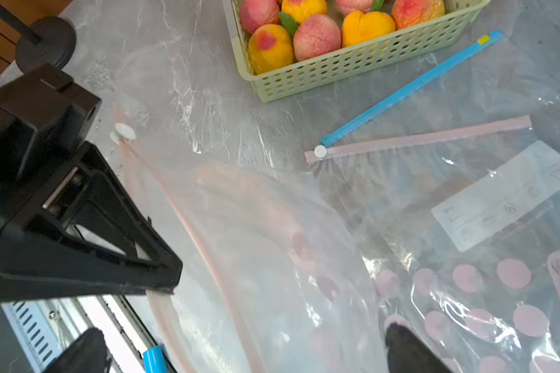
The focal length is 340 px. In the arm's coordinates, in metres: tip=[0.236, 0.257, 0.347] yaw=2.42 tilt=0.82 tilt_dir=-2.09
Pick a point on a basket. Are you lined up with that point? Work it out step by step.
Basket: at (357, 66)
Spot straight below the gripper: (304, 297)
Gap right in the picture ~ 0.082 m
Gap up in the picture ~ 0.264 m
Picture right, in the arm's axes = (cos(yaw), sin(yaw)) = (cos(2.42), sin(2.42)) = (-0.751, 0.661)
Picture up, in the arm's axes = (-sin(yaw), cos(yaw)) = (-0.661, -0.751)
Move = gap right * picture right + gap up * picture up = 0.082 * (-0.751, 0.661) + 0.264 * (-0.661, -0.751) = (-0.236, -0.144) m
New position = tip + move = (0.236, 0.257) + (-0.236, -0.144) = (0.000, 0.113) m
Length of the move = sqrt((-0.236)**2 + (-0.144)**2) = 0.276 m
Lined up (within 0.02 m)? 0.276 >= 0.02, so no
